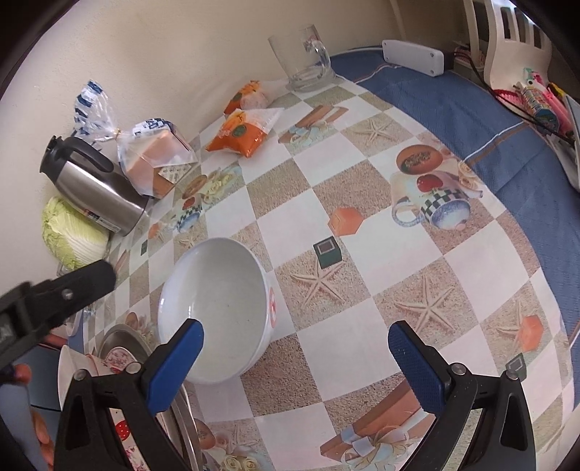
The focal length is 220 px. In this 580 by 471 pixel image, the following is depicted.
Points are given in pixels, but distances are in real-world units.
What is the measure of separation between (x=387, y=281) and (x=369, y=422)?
0.358 ft

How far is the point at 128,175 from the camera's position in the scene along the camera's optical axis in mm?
273

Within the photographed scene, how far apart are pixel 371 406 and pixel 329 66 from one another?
408 mm

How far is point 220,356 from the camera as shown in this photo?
168 millimetres

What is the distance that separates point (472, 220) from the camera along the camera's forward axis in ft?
0.460

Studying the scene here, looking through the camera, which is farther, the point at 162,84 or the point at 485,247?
the point at 162,84

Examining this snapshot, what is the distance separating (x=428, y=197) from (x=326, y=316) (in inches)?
5.31

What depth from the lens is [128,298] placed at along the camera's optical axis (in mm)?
292

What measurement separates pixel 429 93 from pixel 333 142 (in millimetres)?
173

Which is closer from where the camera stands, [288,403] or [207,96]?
[288,403]

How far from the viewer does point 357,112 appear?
0.235 m

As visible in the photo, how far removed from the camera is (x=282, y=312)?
0.183 meters

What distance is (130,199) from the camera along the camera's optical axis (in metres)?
0.350

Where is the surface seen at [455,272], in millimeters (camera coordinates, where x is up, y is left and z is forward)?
(-13, -122, 136)

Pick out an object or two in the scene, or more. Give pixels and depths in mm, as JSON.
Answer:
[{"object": "bowl", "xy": [217, 300], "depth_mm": 188}]

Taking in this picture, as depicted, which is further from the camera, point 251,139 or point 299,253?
point 251,139

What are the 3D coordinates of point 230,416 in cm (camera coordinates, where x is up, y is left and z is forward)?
(-15.1, 6.0, 16.3)

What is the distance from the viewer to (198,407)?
0.583 ft
